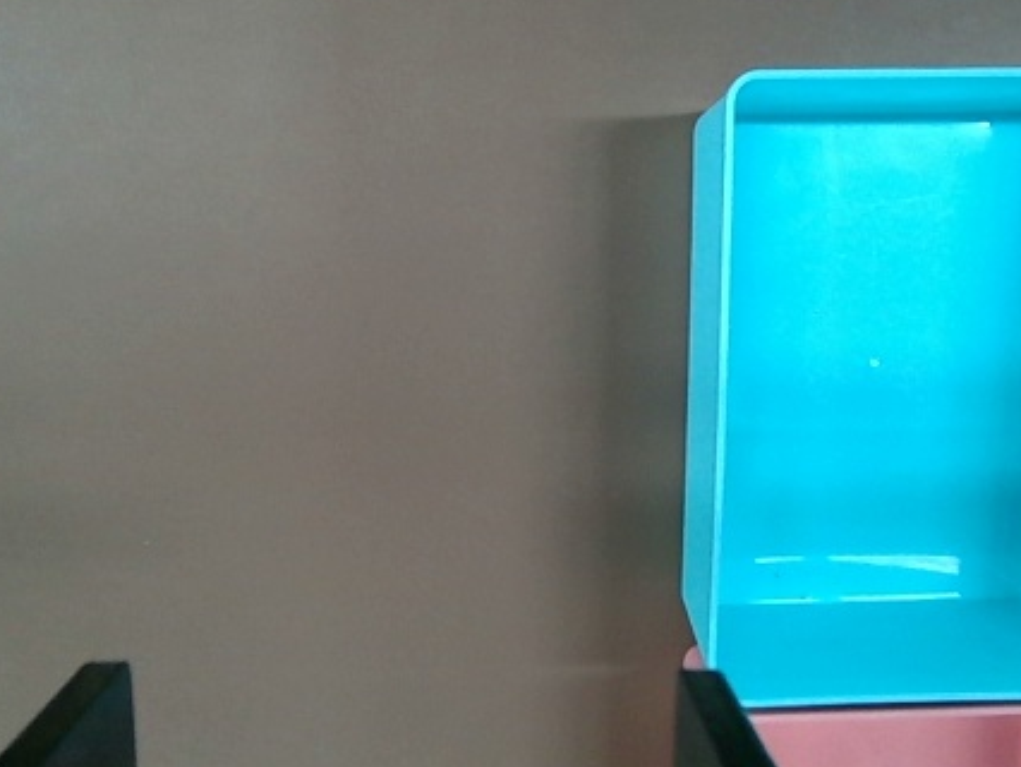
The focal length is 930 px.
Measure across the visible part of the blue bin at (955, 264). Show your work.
Actual span ≈ 31.7 cm
Opposite edges: (947, 701), (964, 71)
Apparent span = √((964 − 947)² + (701 − 71)²) = 630 px
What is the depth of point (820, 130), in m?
0.53
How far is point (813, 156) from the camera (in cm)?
52.9
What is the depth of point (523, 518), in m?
0.56
